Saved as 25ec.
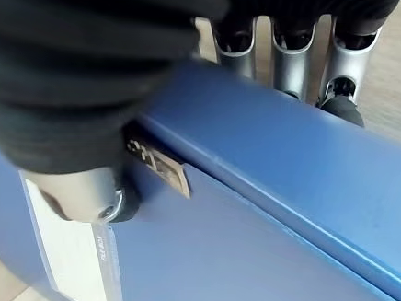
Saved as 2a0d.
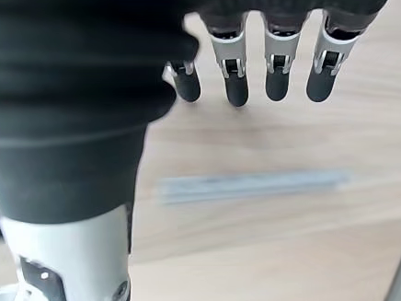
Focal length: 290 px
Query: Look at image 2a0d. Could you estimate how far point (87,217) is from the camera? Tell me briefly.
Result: The distance between the lens and point (87,217) is 5.4 cm.
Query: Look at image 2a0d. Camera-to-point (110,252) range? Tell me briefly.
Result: From the lens, point (110,252) is about 5.9 cm away.
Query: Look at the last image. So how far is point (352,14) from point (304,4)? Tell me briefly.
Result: A straight line from point (352,14) to point (304,4) would be 2.0 cm long.
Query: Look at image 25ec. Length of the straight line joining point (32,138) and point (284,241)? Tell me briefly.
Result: The distance separating point (32,138) and point (284,241) is roughly 6.6 cm.
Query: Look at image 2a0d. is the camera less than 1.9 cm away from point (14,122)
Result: No
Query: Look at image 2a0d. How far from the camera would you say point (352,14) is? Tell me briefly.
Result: The distance between the lens and point (352,14) is 8.8 cm.
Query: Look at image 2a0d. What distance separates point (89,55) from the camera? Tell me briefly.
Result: Measured from the camera, point (89,55) is 4.8 cm away.
